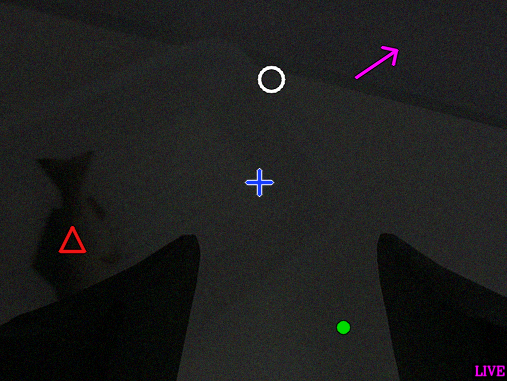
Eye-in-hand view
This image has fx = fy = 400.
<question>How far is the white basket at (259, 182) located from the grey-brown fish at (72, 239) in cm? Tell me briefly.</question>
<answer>I get 22.4 cm.</answer>
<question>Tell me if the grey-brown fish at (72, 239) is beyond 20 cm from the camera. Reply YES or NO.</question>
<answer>YES</answer>
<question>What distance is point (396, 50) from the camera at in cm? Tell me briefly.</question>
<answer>About 56.7 cm from the camera.</answer>
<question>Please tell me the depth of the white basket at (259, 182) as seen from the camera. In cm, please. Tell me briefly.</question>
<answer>The depth is 51.8 cm.</answer>
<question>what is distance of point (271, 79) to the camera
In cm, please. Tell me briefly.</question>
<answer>58.5 cm, roughly.</answer>
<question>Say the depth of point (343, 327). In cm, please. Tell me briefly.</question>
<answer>Approximately 50.2 cm.</answer>
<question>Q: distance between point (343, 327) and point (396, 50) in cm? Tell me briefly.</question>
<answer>That's roughly 39.5 cm.</answer>
